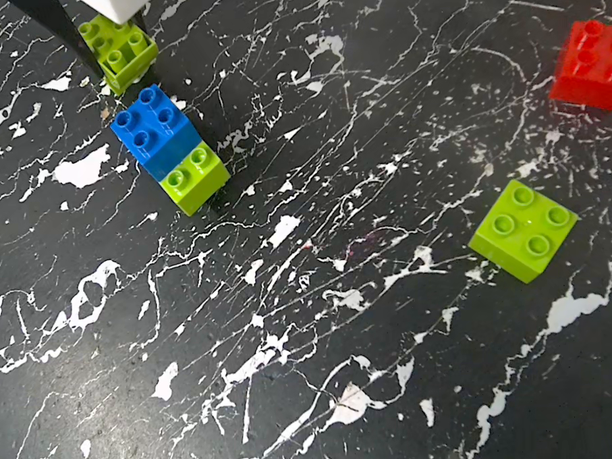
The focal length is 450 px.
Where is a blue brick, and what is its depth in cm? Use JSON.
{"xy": [153, 129], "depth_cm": 22.5}
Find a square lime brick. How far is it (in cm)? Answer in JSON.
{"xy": [527, 224], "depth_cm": 20.6}
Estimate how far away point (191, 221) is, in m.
0.269
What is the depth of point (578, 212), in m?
0.222
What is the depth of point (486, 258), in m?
0.225
